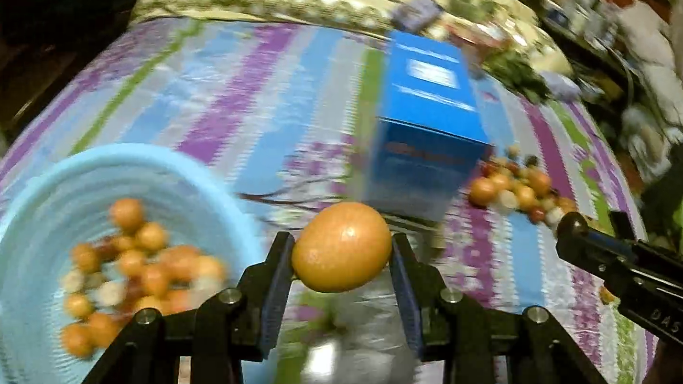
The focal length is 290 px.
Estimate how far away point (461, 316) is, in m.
0.066
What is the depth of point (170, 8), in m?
0.655
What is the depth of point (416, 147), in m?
0.199
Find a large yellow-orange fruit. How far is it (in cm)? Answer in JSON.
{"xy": [341, 250], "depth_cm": 10.0}
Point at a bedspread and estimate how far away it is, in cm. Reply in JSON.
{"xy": [270, 103], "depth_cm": 47.1}
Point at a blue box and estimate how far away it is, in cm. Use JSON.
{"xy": [429, 138], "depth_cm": 19.2}
